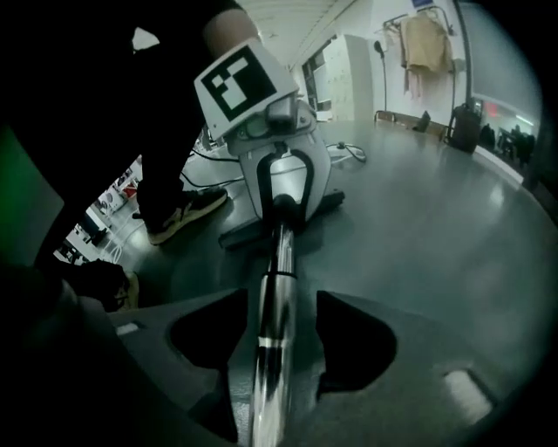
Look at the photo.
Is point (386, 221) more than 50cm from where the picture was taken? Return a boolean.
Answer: false
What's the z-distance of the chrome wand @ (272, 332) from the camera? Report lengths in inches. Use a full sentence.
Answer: The range from the camera to the chrome wand @ (272, 332) is 3.9in.
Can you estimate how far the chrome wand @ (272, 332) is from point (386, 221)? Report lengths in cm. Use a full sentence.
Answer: As the crow flies, point (386, 221) to the chrome wand @ (272, 332) is 29.0cm.
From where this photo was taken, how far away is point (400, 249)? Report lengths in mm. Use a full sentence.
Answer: Point (400, 249) sits 189mm from the camera.
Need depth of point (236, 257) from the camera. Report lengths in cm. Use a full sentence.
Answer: Point (236, 257) is at a depth of 26.1cm.
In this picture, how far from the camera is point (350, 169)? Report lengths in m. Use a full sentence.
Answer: Point (350, 169) is at a depth of 0.416m.
